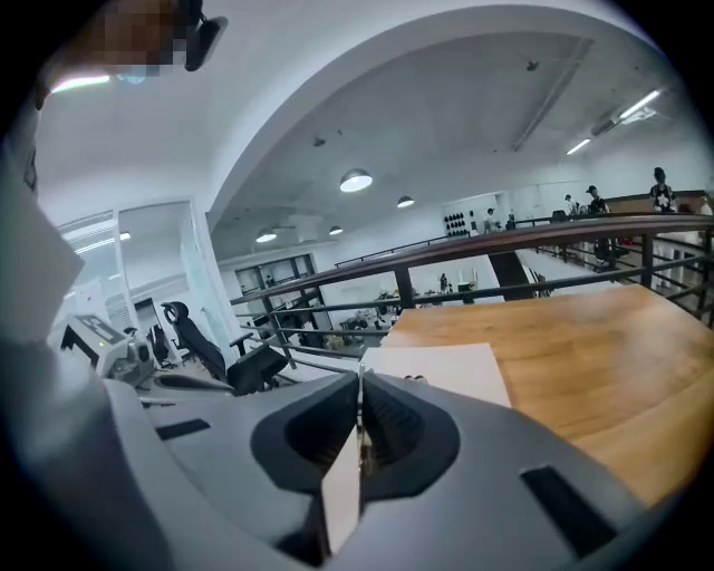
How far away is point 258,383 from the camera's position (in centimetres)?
102.0

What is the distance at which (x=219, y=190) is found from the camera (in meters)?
1.288

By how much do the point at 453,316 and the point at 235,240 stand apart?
5365mm

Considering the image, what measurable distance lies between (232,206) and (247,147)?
129.98 inches

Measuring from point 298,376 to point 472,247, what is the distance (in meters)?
1.754

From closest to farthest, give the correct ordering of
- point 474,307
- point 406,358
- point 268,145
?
1. point 406,358
2. point 474,307
3. point 268,145

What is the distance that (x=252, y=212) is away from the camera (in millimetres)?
4013

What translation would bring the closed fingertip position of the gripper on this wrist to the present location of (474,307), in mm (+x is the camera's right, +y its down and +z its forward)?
(389, 7, 394)

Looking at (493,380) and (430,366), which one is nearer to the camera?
(493,380)

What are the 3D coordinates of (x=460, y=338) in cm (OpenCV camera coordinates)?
(25.1, 12.4, 38.1)

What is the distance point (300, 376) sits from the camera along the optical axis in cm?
151.1

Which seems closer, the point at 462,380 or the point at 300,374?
the point at 462,380

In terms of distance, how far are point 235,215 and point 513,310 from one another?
5322 mm

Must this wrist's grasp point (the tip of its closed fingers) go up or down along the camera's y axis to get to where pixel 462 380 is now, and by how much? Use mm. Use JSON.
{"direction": "down", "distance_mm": 77}

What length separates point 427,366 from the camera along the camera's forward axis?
0.254 metres

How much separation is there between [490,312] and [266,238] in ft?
14.881

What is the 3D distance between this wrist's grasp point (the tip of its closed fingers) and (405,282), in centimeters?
70.5

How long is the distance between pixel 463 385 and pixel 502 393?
2.11 inches

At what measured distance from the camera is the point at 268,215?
4362mm

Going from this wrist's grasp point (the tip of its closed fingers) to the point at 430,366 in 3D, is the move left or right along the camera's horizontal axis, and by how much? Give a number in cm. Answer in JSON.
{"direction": "right", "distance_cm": 12.1}

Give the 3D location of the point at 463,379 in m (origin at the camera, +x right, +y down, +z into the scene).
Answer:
(0.147, 0.129, 0.202)

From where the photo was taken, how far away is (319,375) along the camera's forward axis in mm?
1459

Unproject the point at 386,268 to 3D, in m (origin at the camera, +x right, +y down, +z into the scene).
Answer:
(0.122, -0.099, 0.779)

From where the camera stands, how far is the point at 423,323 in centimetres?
51.1

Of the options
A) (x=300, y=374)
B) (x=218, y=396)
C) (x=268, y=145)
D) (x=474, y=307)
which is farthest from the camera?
(x=300, y=374)

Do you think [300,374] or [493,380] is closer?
[493,380]

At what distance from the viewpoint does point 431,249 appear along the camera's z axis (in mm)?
659
